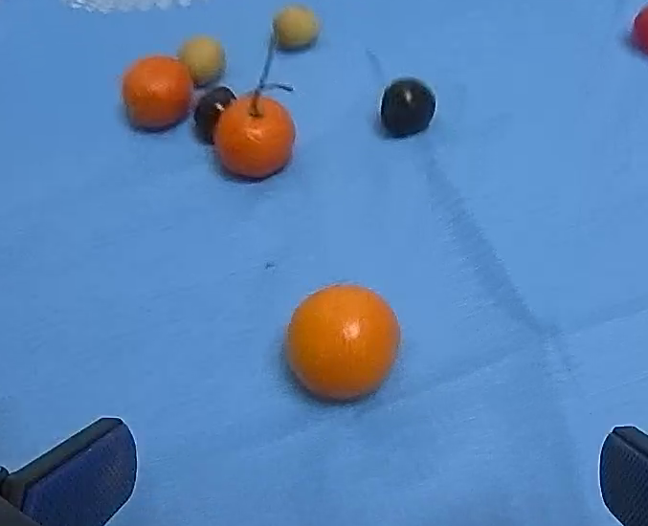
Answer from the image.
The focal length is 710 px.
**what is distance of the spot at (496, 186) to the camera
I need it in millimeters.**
305 millimeters.

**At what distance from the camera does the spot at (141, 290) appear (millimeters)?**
295 millimeters.

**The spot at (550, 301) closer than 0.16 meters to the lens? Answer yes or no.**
No.

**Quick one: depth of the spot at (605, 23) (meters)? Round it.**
0.38 meters.

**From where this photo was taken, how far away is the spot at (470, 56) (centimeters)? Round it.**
37 centimeters.

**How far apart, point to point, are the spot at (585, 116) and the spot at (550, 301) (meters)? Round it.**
0.12 meters.

